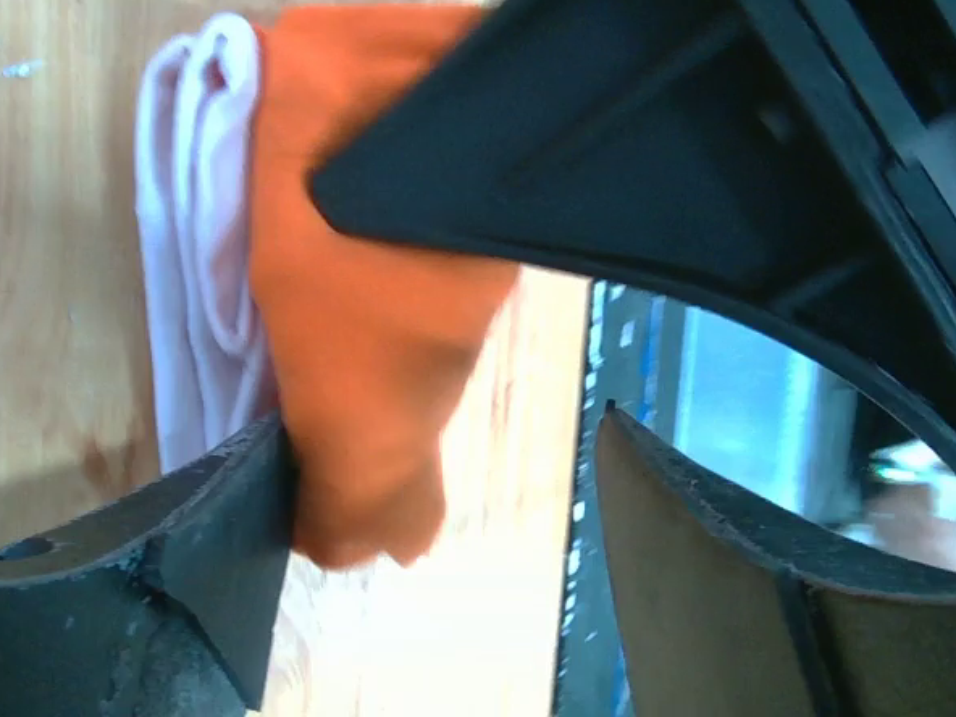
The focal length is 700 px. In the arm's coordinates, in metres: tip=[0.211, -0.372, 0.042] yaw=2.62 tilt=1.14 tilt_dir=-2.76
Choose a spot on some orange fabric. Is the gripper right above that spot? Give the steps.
Orange fabric: at (378, 312)
Going straight down, the gripper lands at: (320, 395)
Error right in the image ~ -0.025 m (as if seen from straight overhead; perspective puts the point's pixel right of the landing spot)
Error up in the image ~ 0.024 m
Image right, in the arm's axes = (cos(yaw), sin(yaw)) = (cos(2.62), sin(2.62)) = (-0.867, 0.498)
Image up, in the arm's axes = (-sin(yaw), cos(yaw)) = (-0.498, -0.867)
Move = error right * image right + error up * image up = -0.025 * (-0.867, 0.498) + 0.024 * (-0.498, -0.867) = (0.010, -0.033) m
Goal = tip + move = (0.211, -0.372) + (0.010, -0.033) = (0.221, -0.405) m
Distance to move = sqrt(0.010**2 + (-0.033)**2) = 0.034 m
Lined up (within 0.02 m)? 0.034 >= 0.02, so no
